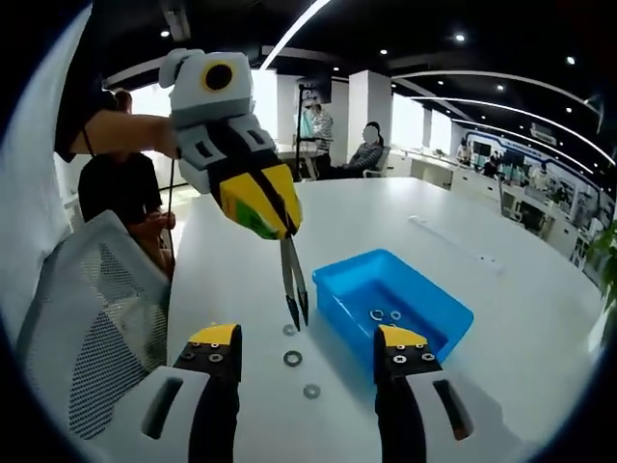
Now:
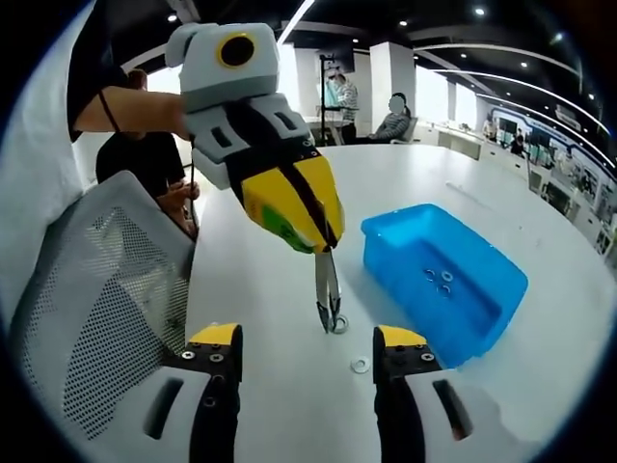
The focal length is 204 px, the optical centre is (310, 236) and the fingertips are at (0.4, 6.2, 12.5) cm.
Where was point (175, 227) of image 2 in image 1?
[154, 262]
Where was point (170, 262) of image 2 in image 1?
[149, 295]
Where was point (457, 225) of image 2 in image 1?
[406, 268]
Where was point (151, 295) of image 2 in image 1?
[135, 325]
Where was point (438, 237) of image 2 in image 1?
[389, 279]
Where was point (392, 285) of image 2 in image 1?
[341, 326]
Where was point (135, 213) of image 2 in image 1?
[118, 250]
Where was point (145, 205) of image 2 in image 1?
[126, 243]
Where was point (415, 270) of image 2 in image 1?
[363, 312]
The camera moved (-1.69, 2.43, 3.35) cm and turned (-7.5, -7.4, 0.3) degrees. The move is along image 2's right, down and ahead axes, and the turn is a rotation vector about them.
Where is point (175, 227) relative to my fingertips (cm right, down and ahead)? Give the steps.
In image 1: (154, 262)
Lens distortion: too large to triangulate
Depth by eye ≈ 25.1 cm
Right of the camera ≈ -19.6 cm
Down from the camera ≈ -1.3 cm
From the fingertips = (right, down, depth) - fingertips = (-19.6, -1.3, 25.1) - (0.4, 6.2, 12.5) = (-20.0, -7.5, 12.6) cm
If I closed now, would that point be between the fingertips? no
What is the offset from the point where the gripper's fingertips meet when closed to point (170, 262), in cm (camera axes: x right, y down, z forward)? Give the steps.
In image 1: (149, 295)
Lens distortion: too large to triangulate
Depth by eye ≈ 22.3 cm
Right of the camera ≈ -18.6 cm
Down from the camera ≈ 3.6 cm
From the fingertips = (right, down, depth) - fingertips = (-18.6, 3.6, 22.3) - (0.4, 6.2, 12.5) = (-19.0, -2.6, 9.8) cm
If I closed now, would that point be between the fingertips? no
